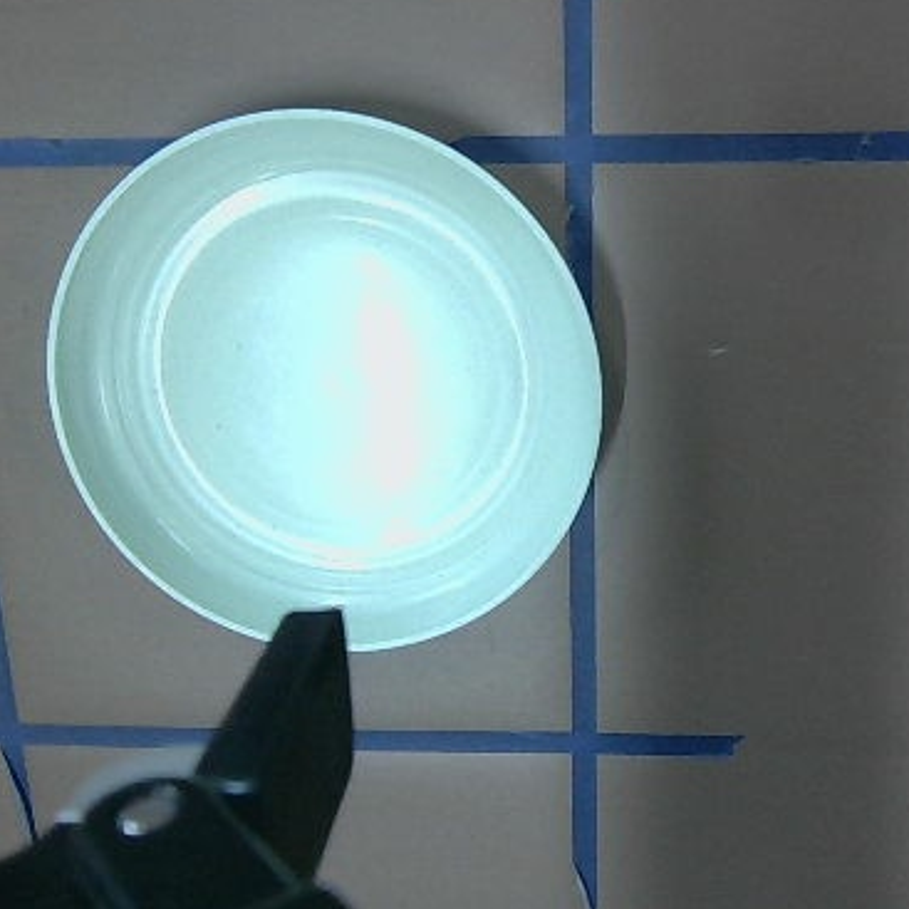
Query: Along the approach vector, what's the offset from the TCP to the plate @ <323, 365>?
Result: 10.4 in
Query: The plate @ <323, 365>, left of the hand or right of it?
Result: left
